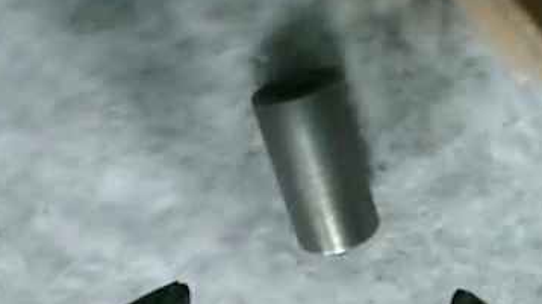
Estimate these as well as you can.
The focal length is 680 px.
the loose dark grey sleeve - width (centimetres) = 1.9
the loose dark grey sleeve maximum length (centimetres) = 3.8
